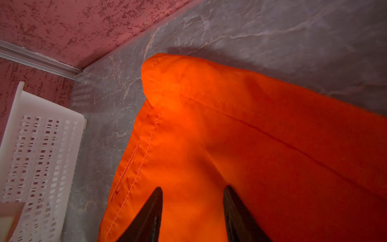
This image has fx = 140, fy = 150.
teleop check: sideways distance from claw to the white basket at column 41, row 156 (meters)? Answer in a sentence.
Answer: The horizontal offset in the image from the tool tip to the white basket at column 41, row 156 is 0.271 m left.
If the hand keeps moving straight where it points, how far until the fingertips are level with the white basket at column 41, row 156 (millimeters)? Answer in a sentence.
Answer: To be level with the white basket at column 41, row 156, the gripper must still advance 132 mm.
